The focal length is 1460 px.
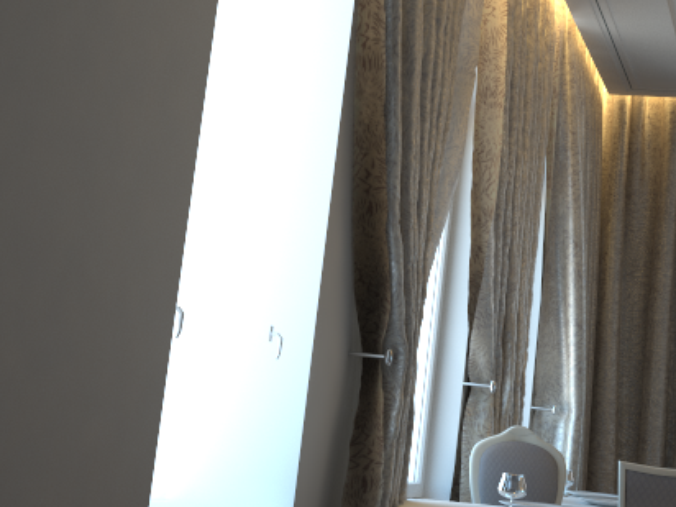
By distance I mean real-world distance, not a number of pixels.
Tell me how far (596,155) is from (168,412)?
6296 mm

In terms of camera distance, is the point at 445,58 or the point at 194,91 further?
the point at 445,58

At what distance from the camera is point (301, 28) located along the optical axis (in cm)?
598

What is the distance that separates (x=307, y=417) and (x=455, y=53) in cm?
221

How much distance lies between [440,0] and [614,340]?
5.66 metres

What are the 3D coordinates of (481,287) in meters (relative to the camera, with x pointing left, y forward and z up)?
(-0.81, 8.18, -0.19)

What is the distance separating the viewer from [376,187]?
19.8ft

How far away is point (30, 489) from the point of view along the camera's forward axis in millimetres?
3717

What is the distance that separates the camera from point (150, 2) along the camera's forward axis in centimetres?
412

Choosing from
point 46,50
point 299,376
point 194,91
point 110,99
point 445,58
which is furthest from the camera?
point 445,58

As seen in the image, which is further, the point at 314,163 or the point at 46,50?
the point at 314,163

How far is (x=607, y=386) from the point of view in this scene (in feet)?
38.1

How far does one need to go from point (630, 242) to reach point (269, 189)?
6664 mm

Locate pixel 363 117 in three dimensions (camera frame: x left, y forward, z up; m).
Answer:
(-0.11, 5.99, 0.56)

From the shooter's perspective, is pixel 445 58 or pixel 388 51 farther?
pixel 445 58

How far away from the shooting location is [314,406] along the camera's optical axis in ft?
19.2

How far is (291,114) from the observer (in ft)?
19.5

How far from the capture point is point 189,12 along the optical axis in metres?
4.39

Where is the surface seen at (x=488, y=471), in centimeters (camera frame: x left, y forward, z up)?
(-77, 750, -111)

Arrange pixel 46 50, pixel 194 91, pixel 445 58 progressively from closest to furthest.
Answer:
1. pixel 46 50
2. pixel 194 91
3. pixel 445 58

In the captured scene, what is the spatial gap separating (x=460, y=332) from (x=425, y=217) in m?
2.12

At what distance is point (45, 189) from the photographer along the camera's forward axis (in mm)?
3651

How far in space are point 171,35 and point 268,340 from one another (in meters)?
1.51
